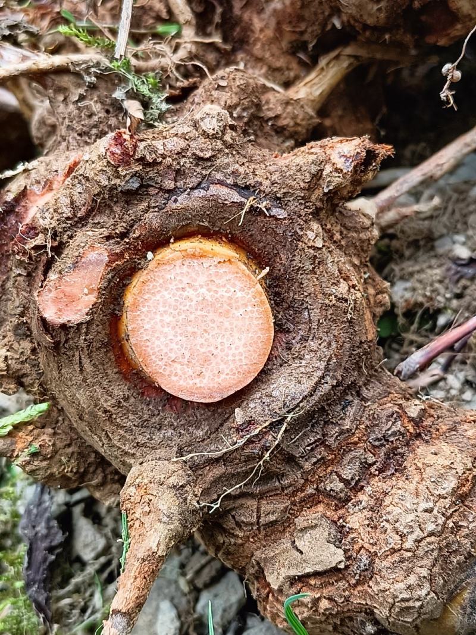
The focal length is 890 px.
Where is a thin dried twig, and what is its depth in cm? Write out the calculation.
Location: (340, 69)
Endpoints: (288, 94), (400, 49)
Size in the image = sqrt((400 - 288)^2 + (94 - 49)^2) = 121 px
Physical size: about 1.8 cm
Depth = focal length * physical size / size in the image = 890 * 1.8 / 121 = 13.2 cm
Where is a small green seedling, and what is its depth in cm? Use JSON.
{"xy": [124, 540], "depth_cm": 10.8}
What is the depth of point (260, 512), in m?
0.111
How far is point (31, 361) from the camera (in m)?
0.119
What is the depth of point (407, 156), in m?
0.152
